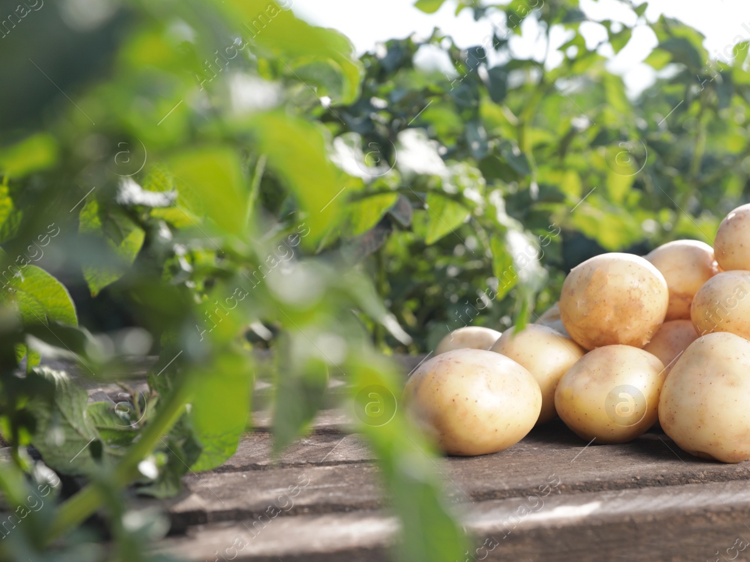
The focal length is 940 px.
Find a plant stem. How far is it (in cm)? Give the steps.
Location: (123, 469)
Edges: (48, 541), (188, 385)
Size in the image = √((188 - 48)² + (541 - 385)²) = 210 px
Actual size ≈ 7.3 cm
Distance = focal length × actual size / size in the image = 940 × 7.3 / 210 = 32.7 cm
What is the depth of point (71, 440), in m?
0.461
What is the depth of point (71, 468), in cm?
46.3
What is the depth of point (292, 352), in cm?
28.7
